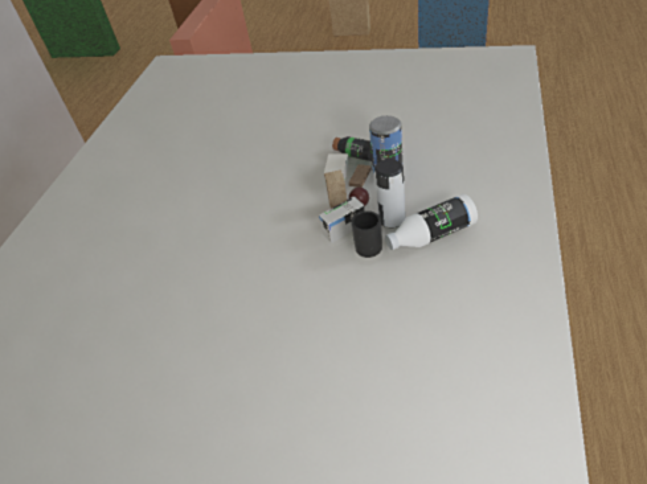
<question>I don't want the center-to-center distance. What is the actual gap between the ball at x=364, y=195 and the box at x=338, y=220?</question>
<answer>1.0 cm</answer>
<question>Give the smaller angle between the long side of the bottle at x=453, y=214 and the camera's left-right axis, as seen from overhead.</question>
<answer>24°</answer>
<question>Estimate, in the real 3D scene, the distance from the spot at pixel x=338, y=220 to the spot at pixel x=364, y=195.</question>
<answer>9.8 cm</answer>
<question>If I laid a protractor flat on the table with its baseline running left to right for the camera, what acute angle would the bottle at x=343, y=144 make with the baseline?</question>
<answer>29°</answer>
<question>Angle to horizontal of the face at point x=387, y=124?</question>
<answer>2°</answer>
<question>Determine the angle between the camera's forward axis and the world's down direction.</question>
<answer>46°</answer>
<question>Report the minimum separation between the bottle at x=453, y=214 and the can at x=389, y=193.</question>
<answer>2.2 cm</answer>
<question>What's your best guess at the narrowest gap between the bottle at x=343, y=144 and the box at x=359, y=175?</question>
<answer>1.4 cm</answer>
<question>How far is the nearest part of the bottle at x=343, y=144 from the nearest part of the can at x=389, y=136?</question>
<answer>1.6 cm</answer>
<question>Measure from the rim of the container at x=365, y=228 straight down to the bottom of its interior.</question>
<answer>6.5 cm</answer>
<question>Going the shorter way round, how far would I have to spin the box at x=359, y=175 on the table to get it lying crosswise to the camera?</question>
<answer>69°</answer>
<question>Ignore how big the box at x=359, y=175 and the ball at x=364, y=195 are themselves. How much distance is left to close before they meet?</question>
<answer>3.6 cm</answer>
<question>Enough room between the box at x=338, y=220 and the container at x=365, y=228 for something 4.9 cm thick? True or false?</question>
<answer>false</answer>
